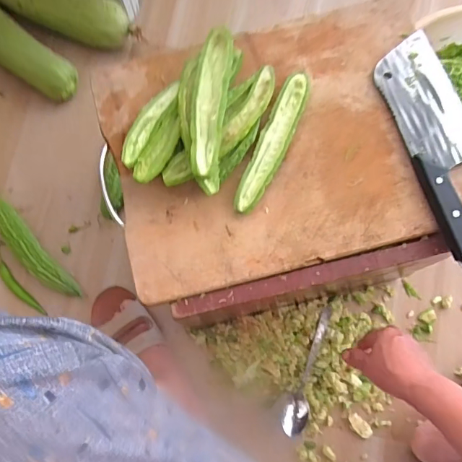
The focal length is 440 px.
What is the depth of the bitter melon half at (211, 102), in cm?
47.0
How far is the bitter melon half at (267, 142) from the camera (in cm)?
49.8
